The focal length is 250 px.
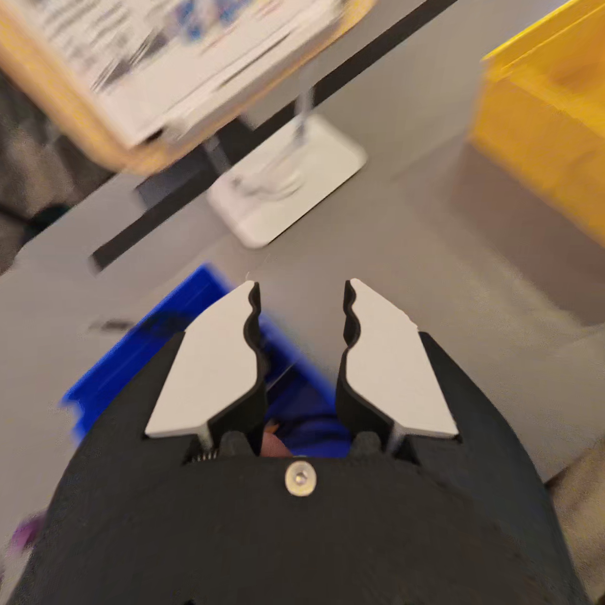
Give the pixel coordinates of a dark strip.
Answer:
[229, 164]

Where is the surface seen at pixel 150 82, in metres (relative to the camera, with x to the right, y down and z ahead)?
(-0.136, -0.198, 0.228)

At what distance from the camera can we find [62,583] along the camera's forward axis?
3.8 centimetres

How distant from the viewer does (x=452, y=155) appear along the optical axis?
363 millimetres

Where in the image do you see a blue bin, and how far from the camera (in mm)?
(137, 356), 296 mm

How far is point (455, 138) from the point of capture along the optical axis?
0.37 meters

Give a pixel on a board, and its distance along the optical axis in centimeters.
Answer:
[170, 59], 22.7 centimeters

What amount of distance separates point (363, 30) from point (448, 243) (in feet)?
1.53

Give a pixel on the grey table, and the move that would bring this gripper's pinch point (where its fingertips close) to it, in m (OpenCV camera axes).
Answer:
(425, 278), offset (0.156, -0.020, 0.179)

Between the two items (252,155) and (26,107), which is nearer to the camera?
(252,155)

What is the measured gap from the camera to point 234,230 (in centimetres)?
40.7

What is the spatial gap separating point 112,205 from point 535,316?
0.69 metres

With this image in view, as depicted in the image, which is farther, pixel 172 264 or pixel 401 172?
pixel 172 264

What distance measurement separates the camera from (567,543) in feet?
0.76

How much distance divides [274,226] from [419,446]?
37.0 centimetres

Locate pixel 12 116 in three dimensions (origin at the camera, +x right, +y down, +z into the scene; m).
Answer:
(-2.365, -1.518, 2.068)

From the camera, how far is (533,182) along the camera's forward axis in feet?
1.06

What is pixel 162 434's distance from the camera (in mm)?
60

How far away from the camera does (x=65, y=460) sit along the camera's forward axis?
0.37 metres

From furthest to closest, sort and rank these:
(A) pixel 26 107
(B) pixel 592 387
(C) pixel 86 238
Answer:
1. (A) pixel 26 107
2. (C) pixel 86 238
3. (B) pixel 592 387
